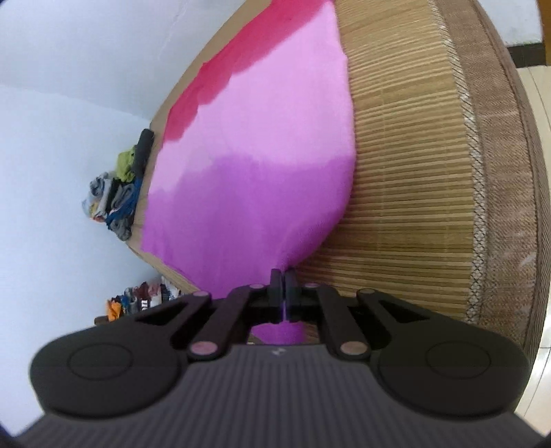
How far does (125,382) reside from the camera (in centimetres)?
4.4

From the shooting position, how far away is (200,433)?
1.39 inches

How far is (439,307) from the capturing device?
111mm

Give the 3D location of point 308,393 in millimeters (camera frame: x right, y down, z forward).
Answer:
(6, 34, 48)

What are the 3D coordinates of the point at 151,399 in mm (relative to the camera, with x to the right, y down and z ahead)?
(-28, 35, 42)

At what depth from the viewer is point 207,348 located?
60 mm

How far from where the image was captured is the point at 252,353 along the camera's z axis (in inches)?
2.43

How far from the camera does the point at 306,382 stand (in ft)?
0.170

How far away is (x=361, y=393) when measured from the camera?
0.047 meters

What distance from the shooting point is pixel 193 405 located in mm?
42

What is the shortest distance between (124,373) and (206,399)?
22mm

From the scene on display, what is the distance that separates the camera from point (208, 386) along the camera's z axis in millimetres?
49

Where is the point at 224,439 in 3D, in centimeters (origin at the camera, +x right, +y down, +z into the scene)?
(-1.0, 3.6, 3.5)
